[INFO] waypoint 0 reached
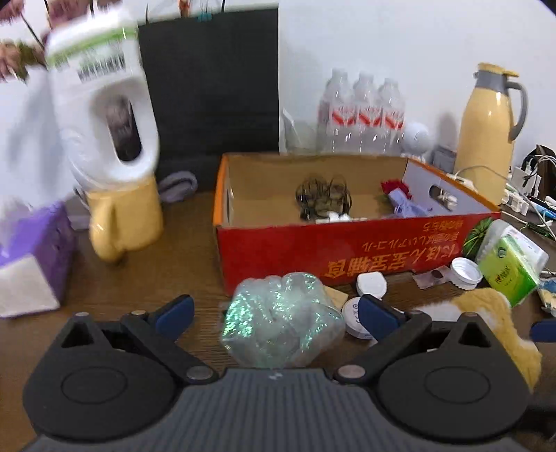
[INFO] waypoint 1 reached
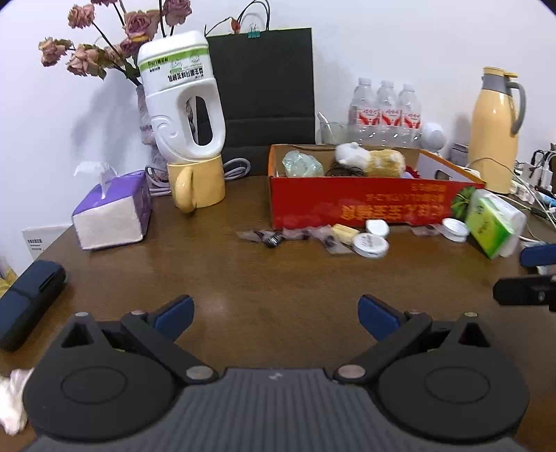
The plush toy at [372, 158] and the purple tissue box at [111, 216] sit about 43.7 centimeters from each other.
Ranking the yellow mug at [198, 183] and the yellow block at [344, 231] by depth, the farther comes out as the yellow mug.
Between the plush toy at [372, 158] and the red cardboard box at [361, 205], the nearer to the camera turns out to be the red cardboard box.
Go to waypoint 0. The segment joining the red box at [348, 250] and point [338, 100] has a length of 38.0 centimeters.
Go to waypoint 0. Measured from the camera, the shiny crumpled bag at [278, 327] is 13.6 centimeters away.
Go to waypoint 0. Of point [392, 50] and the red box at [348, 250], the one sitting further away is point [392, 50].
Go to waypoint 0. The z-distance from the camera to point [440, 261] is 24.5 centimeters.
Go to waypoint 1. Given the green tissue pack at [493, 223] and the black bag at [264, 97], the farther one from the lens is the black bag.
